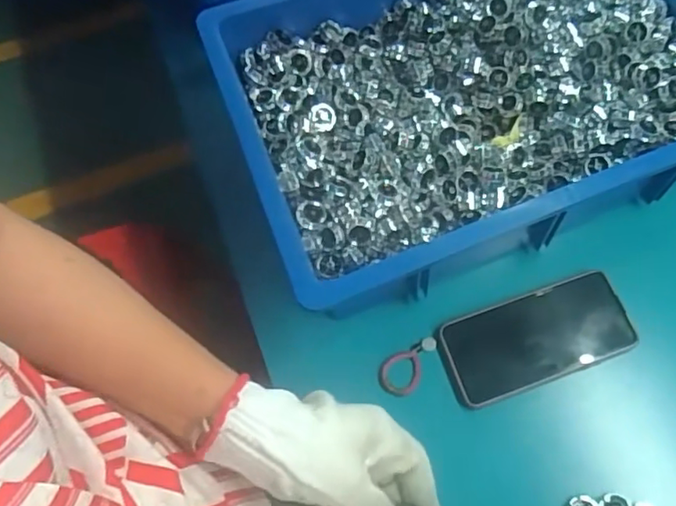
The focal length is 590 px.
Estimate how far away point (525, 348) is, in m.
0.531
